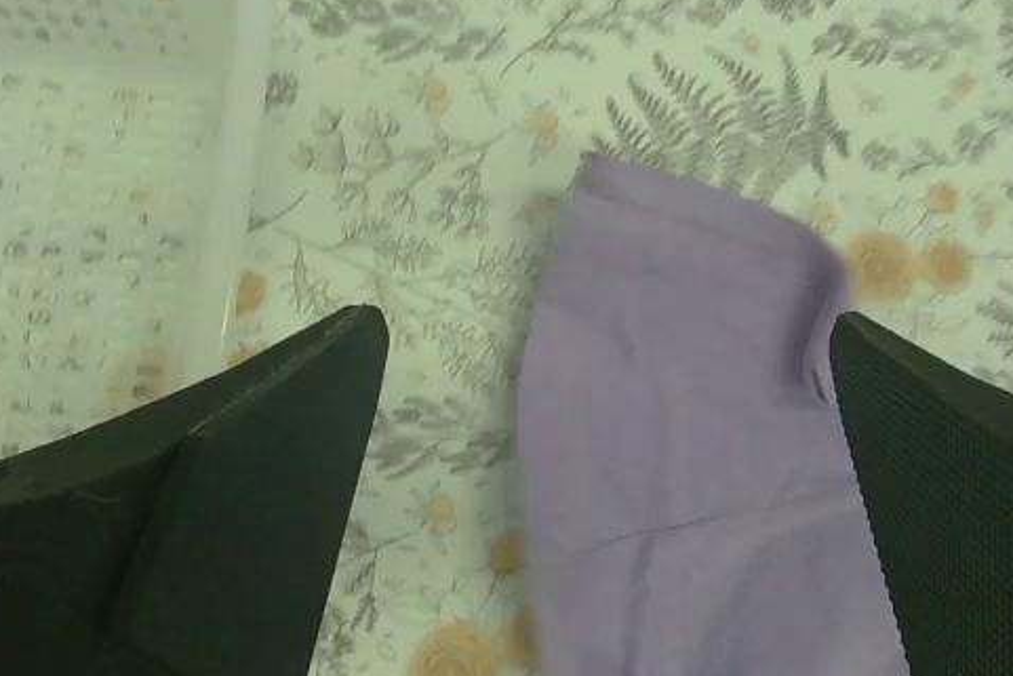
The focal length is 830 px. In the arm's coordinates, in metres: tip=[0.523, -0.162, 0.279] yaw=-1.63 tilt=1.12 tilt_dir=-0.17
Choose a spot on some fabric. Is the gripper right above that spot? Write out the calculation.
Fabric: pixel (712, 594)
Spot straight below the gripper: (488, 385)
Gap right in the picture ~ 0.111 m
Gap up in the picture ~ -0.099 m
Picture right, in the arm's axes = (cos(yaw), sin(yaw)) = (cos(-1.63), sin(-1.63)) = (-0.059, -0.998)
Picture up, in the arm's axes = (-sin(yaw), cos(yaw)) = (0.998, -0.059)
Move = gap right * picture right + gap up * picture up = 0.111 * (-0.059, -0.998) + (-0.099) * (0.998, -0.059) = (-0.105, -0.105) m
New position = tip + move = (0.523, -0.162) + (-0.105, -0.105) = (0.418, -0.267) m
Length of the move = sqrt((-0.105)**2 + (-0.105)**2) = 0.148 m
Lined up (within 0.02 m)? 0.148 >= 0.02, so no
